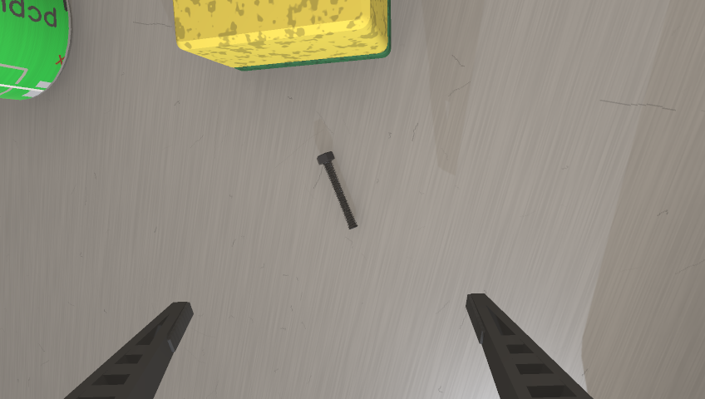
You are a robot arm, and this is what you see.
Find the distance between the bolt at <337, 186> and the camera.
1: 0.14 meters
2: 0.04 meters
3: 0.02 meters
4: 0.08 meters
Answer: 1
What's the z-distance of the spot at pixel <520, 245> from the camera?
1: 0.21 meters
2: 0.13 meters
3: 0.53 meters
4: 0.33 meters
Answer: 2
Which lies at a shorter distance from the camera: the spot at pixel <51, 88> or the spot at pixel <24, 25>?
1: the spot at pixel <24, 25>
2: the spot at pixel <51, 88>
Answer: 1
Less than 0.2 meters between the lens and the spot at pixel <411, 76>?
1: Yes
2: No
Answer: 1
